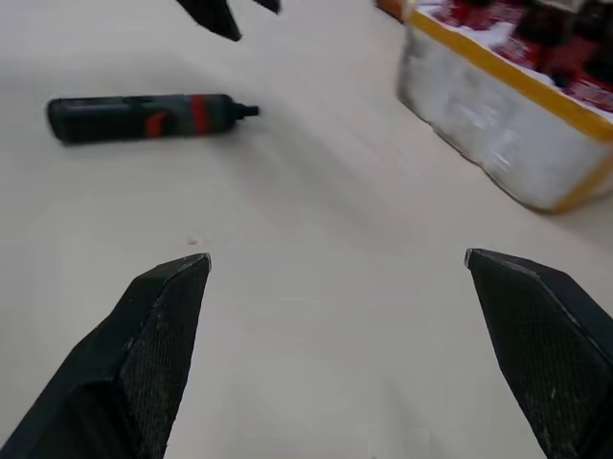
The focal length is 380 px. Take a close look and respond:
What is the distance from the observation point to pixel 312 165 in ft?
1.12

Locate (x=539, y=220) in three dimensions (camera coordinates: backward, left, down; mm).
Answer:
(-345, -219, -9)

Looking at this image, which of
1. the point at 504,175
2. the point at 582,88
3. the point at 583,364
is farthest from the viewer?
the point at 504,175

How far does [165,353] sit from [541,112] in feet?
1.13

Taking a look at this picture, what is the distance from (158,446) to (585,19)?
1.479 feet

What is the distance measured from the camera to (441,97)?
0.39 meters

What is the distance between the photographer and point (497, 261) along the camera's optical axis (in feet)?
0.29

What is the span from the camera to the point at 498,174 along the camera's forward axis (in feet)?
1.19

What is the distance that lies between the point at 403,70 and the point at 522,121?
146 millimetres

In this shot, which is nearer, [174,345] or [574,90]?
[174,345]

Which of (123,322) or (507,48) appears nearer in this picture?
(123,322)

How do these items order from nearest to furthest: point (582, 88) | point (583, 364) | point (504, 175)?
point (583, 364)
point (582, 88)
point (504, 175)

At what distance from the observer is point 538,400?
7.1 centimetres

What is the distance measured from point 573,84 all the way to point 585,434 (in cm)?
32.6

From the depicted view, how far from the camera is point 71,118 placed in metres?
0.29

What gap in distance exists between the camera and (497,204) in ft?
1.15

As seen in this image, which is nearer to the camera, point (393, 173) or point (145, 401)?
point (145, 401)

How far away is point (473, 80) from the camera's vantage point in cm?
34.6

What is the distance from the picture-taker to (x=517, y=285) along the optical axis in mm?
79

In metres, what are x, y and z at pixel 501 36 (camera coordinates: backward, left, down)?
(-0.349, -0.186, -0.181)

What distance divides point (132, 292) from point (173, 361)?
1.7 centimetres

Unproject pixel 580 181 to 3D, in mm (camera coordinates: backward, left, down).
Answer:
(-307, -229, -40)

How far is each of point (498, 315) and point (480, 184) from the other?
317 millimetres
